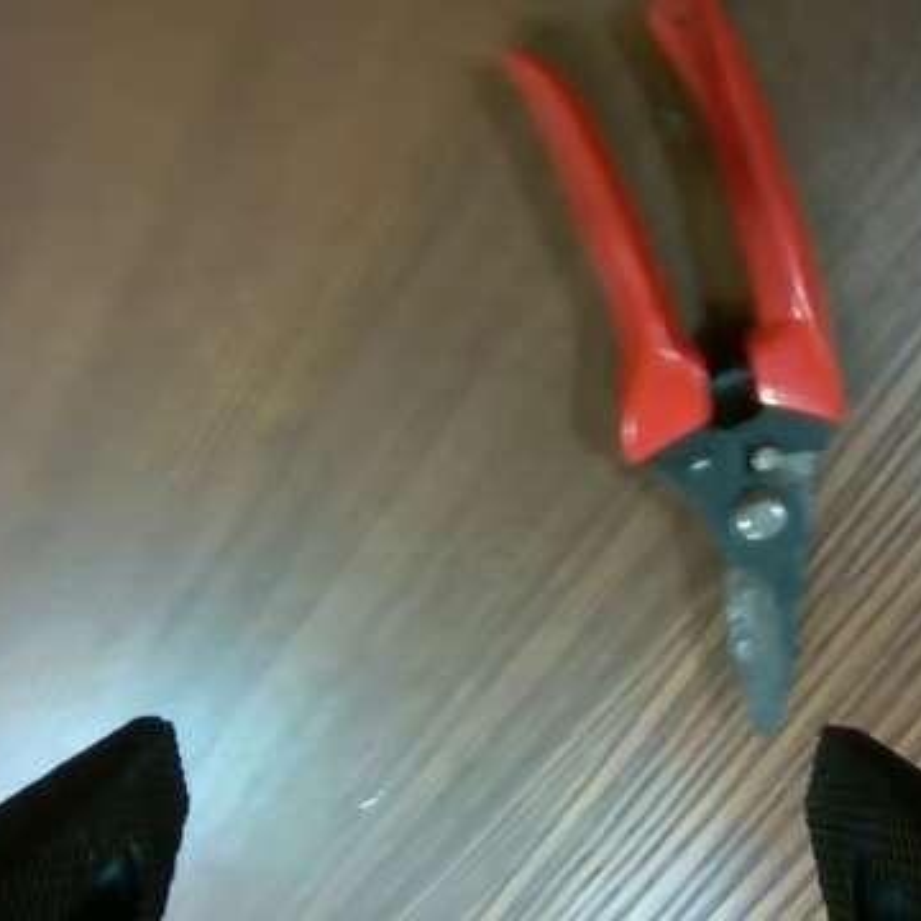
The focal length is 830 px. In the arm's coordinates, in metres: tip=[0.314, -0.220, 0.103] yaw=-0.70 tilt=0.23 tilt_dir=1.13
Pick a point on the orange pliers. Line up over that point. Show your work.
Orange pliers: pixel (732, 410)
Going straight down, the gripper lands at: (524, 498)
Offset right in the image ≈ 0.048 m
Offset up in the image ≈ 0.025 m
Image right, in the arm's axes = (cos(yaw), sin(yaw)) = (cos(-0.70), sin(-0.70)) = (0.765, -0.644)
Image up, in the arm's axes = (-sin(yaw), cos(yaw)) = (0.644, 0.765)
Move = offset right × image right + offset up × image up = 0.048 × (0.765, -0.644) + 0.025 × (0.644, 0.765) = (0.053, -0.012) m
Target = tip + move = (0.314, -0.220) + (0.053, -0.012) = (0.367, -0.232) m
Distance to move = √(0.053² + (-0.012)²) = 0.054 m
Lined up before the move (within 0.02 m)? 0.054 ≥ 0.02, so no
